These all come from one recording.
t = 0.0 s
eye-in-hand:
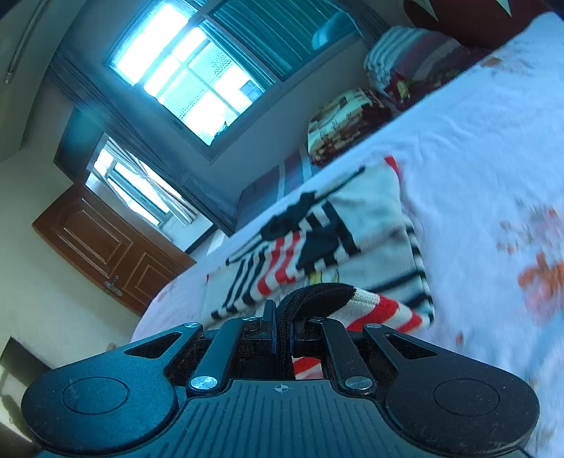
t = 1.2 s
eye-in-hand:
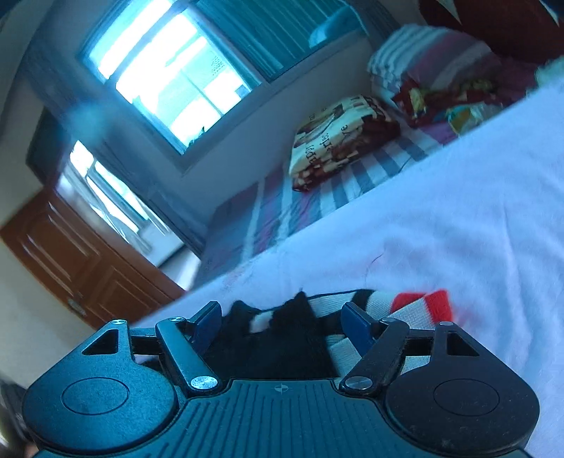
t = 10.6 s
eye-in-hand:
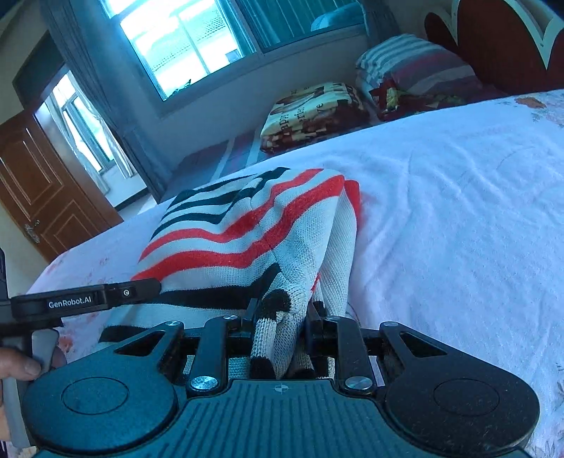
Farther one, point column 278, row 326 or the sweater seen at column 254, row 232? sweater seen at column 254, row 232
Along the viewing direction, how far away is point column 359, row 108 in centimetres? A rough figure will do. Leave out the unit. 99
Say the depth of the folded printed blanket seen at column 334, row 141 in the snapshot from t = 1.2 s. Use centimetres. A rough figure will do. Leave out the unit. 95
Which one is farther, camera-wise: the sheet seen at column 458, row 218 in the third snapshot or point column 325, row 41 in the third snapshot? point column 325, row 41 in the third snapshot
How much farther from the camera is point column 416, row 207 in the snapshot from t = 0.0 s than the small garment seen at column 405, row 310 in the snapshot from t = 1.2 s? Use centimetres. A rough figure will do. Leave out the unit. 17
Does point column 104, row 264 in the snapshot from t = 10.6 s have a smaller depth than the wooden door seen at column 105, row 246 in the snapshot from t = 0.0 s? Yes
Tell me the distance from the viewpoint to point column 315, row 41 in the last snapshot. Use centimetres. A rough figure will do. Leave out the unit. 130
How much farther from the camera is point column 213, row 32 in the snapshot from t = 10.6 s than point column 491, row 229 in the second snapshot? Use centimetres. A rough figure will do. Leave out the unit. 124
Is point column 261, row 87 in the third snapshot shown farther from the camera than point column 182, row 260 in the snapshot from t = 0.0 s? No
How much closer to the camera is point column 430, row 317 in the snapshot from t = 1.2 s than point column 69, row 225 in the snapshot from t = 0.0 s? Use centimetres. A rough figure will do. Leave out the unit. 171
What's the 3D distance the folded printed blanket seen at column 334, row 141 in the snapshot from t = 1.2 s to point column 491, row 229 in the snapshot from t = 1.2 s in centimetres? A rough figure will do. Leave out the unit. 89
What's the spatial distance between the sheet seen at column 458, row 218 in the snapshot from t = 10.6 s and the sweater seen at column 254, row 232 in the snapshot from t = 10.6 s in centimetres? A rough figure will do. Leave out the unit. 17
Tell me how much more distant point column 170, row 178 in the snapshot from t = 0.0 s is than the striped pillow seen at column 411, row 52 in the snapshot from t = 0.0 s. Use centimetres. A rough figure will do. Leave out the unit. 100
